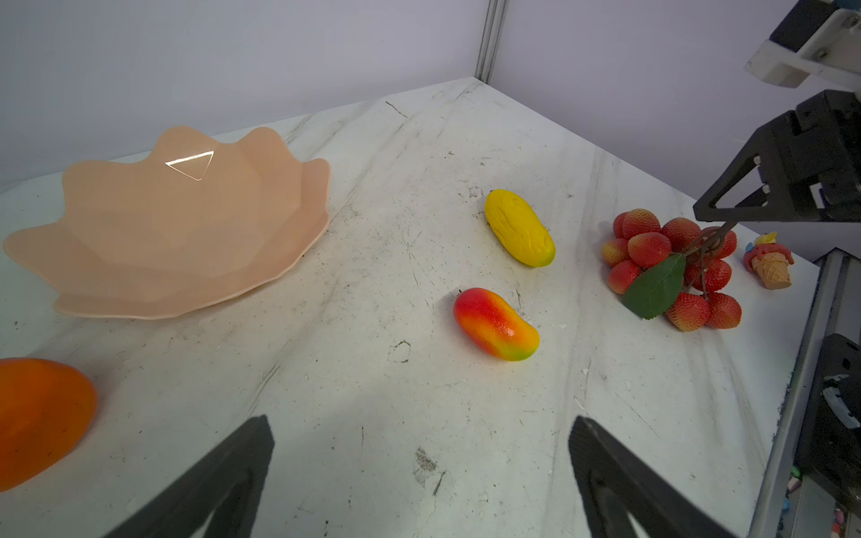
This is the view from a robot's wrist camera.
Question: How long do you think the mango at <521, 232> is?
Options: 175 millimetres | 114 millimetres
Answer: 114 millimetres

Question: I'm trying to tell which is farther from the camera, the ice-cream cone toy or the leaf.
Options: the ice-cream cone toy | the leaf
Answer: the ice-cream cone toy

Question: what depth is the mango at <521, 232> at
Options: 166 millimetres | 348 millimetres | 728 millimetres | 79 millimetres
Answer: 348 millimetres

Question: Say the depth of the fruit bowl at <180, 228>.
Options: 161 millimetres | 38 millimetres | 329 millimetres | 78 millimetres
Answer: 329 millimetres

